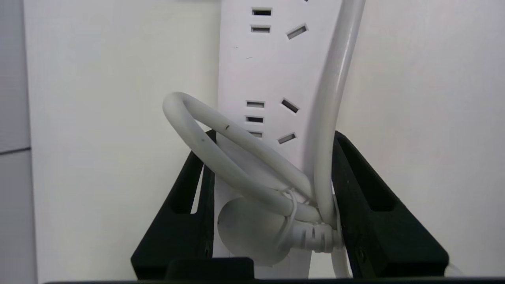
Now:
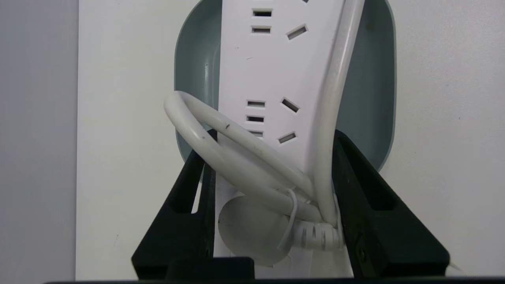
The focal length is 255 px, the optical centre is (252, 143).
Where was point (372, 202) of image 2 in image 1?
on the gripper
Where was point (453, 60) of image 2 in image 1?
out of view
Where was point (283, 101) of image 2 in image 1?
moved
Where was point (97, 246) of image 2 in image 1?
[52, 71]
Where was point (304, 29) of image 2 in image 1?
moved
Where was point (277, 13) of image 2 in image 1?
moved
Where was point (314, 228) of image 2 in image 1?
moved
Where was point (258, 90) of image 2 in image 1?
moved
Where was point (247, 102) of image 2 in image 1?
moved
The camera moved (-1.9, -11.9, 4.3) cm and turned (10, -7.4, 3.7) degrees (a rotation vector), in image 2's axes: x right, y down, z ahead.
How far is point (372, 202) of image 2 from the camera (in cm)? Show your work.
In image 1: it moves with the camera, so can't triangulate
Depth ≈ 9.7 cm
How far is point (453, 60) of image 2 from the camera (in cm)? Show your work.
In image 1: out of view, so can't triangulate
Depth ≈ 14.3 cm
